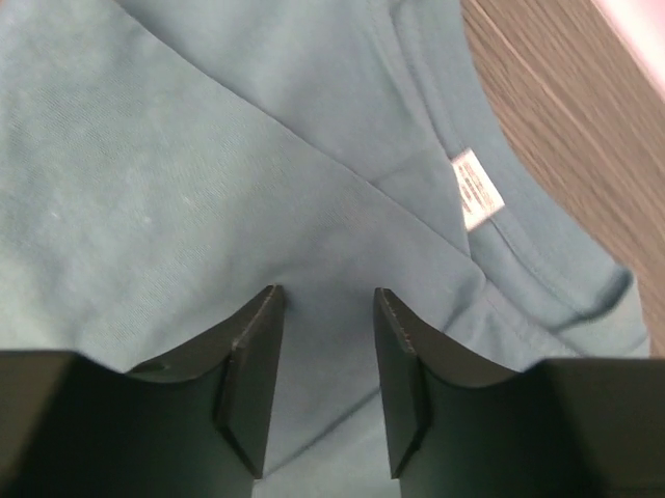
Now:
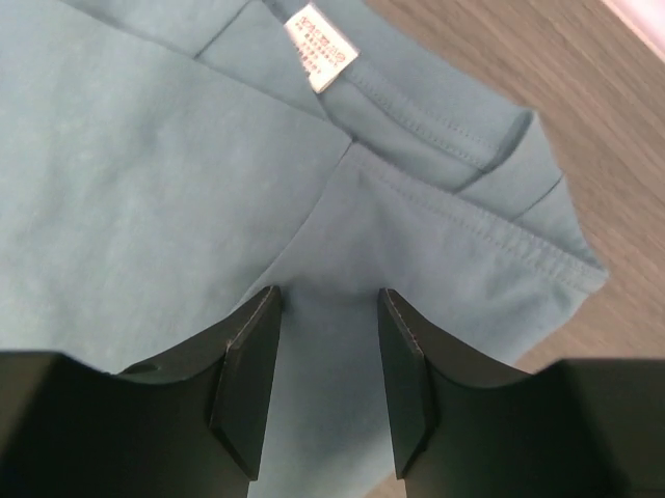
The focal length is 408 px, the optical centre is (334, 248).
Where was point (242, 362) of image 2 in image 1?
on the gripper
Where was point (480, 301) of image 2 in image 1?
hidden
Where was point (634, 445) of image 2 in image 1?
on the gripper
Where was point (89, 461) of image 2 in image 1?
on the gripper
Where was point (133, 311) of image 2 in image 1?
hidden
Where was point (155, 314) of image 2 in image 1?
hidden
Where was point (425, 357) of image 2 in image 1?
on the gripper
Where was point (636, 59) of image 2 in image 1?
out of view
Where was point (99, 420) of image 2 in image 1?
on the gripper
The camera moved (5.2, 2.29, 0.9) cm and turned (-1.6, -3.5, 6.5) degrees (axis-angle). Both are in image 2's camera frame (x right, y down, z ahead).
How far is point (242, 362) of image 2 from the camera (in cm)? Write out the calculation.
In image 1: it moves with the camera, so can't triangulate
Depth ≈ 9.0 cm
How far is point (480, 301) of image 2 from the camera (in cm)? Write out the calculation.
In image 1: hidden, so can't triangulate
Depth ≈ 15.8 cm
